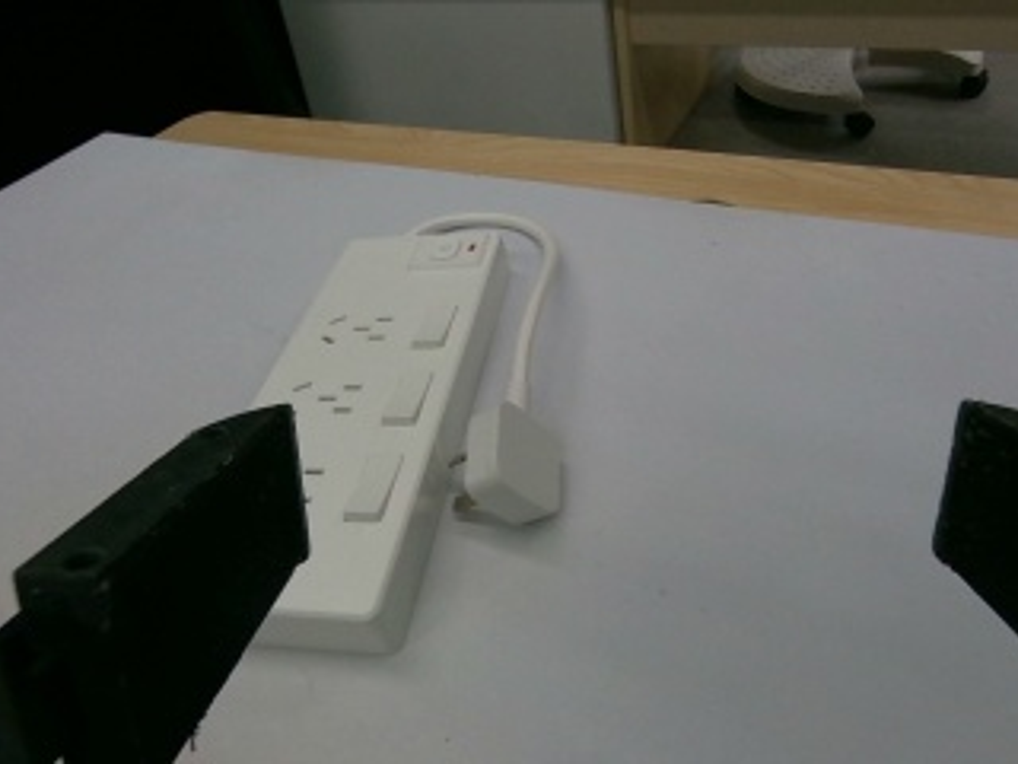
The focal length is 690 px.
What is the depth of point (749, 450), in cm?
26.5
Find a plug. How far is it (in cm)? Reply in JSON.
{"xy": [510, 444], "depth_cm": 24.3}
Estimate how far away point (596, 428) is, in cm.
28.4
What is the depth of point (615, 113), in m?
1.49
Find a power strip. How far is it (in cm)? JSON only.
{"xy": [373, 374], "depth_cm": 29.0}
